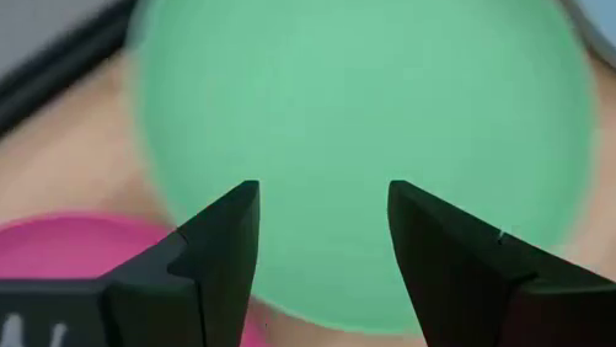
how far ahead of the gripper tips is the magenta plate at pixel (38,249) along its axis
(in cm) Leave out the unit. 6.7
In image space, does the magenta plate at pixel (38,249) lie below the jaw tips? yes
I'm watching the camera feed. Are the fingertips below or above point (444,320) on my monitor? above
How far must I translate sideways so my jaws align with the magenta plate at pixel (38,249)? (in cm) 13.4 left
